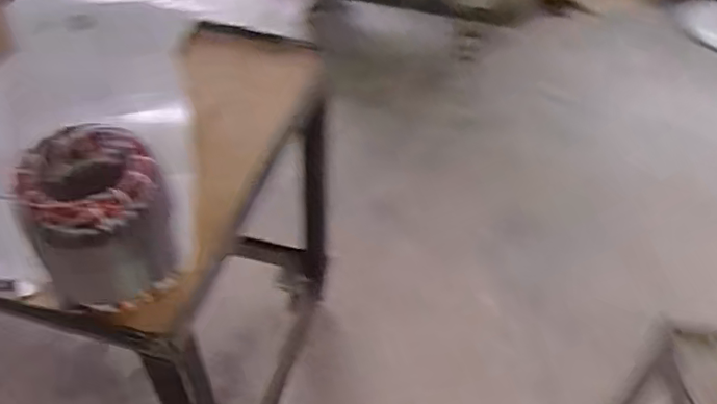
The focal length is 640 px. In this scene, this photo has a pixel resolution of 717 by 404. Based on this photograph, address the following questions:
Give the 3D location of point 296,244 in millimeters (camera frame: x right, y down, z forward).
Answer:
(-156, 106, 1606)

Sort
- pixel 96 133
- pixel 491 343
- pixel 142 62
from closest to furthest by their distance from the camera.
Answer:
pixel 96 133 < pixel 142 62 < pixel 491 343

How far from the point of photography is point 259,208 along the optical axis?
1557 millimetres

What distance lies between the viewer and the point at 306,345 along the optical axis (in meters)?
1.78

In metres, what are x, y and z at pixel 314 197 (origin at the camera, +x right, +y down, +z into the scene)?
(-0.102, -0.011, 1.502)

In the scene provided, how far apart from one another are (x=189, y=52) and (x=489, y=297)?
113.5 centimetres

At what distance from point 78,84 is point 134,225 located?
53.2cm

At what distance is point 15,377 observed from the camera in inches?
66.03

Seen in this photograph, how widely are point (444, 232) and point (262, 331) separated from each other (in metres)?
0.68

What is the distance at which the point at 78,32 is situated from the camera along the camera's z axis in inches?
43.56

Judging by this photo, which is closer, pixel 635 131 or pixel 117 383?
pixel 117 383

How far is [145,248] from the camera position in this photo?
716 mm

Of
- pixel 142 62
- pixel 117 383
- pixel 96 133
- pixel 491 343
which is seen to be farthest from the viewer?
pixel 491 343

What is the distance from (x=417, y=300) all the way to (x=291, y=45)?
0.96m

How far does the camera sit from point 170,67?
1046mm

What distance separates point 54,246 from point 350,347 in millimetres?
1213

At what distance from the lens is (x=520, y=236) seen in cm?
199.6

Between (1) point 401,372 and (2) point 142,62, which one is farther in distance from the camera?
(1) point 401,372

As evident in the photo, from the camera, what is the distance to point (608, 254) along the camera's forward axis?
190.8 centimetres

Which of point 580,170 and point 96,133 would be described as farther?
point 580,170

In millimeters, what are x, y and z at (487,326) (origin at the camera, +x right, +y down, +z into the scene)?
(381, 367, 1875)

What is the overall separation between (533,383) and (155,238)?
1.34 m

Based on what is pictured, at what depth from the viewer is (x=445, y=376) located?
1.80m
